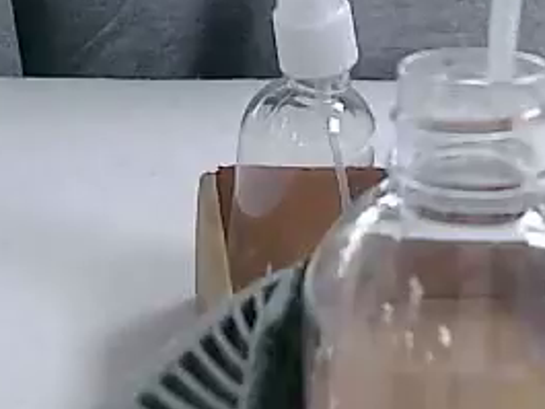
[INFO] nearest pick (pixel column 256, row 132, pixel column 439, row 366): pixel column 439, row 366
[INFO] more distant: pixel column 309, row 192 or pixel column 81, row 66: pixel column 81, row 66
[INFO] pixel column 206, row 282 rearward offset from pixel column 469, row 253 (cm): 19.2
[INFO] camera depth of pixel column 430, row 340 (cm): 10.6
